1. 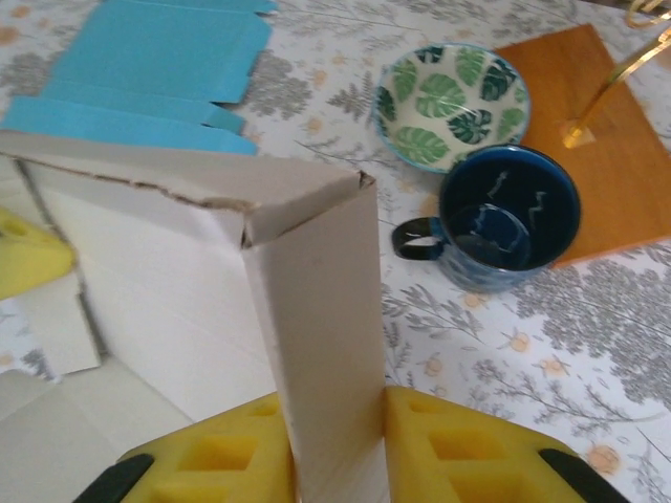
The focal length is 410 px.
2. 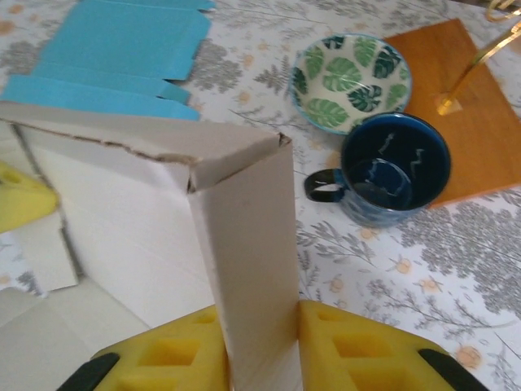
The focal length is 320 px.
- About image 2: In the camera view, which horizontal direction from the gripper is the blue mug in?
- right
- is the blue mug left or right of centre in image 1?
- right
